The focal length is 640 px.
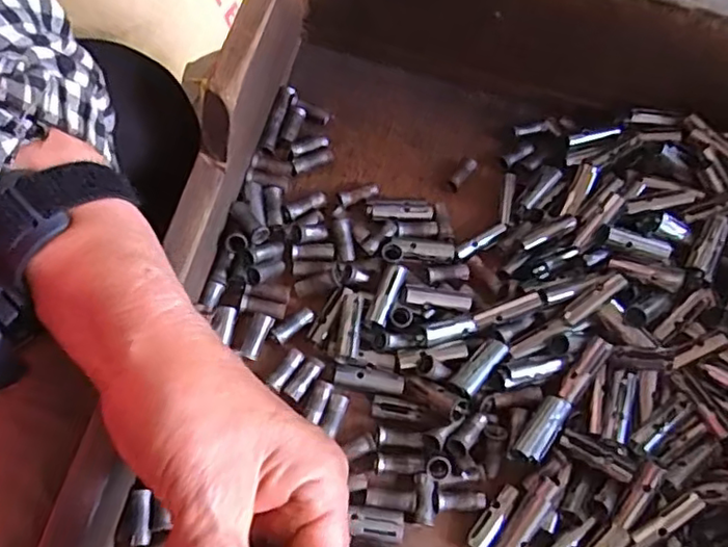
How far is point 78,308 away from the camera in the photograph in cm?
24.0

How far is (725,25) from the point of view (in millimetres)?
348

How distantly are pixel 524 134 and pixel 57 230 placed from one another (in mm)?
291

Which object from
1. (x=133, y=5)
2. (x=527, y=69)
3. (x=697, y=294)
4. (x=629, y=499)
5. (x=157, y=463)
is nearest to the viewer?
(x=157, y=463)

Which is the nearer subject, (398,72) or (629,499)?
(629,499)

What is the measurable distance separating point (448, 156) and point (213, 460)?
26.8cm

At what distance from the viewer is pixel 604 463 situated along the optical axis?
320 millimetres

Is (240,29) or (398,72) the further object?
(398,72)

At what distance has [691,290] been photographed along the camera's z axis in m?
0.345

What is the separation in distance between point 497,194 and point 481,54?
0.091 m

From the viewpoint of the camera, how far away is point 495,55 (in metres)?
0.409

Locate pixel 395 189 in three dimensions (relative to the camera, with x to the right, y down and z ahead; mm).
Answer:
(19, -52, 399)

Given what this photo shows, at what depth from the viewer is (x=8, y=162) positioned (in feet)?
0.835

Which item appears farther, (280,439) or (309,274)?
(309,274)

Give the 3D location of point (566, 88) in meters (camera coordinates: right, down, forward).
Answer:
(0.132, -0.120, 0.420)

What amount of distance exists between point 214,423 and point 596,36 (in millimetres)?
309

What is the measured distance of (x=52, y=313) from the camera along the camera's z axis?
0.816ft

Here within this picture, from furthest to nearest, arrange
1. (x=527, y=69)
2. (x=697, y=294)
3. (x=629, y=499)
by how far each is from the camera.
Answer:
(x=527, y=69), (x=697, y=294), (x=629, y=499)

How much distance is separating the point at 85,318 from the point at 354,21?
0.268m

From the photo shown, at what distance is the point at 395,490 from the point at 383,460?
0.016 metres

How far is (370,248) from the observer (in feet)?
1.226

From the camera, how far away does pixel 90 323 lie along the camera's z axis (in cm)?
23.7

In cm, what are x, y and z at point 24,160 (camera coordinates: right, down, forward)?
(-13.6, -4.5, 25.7)
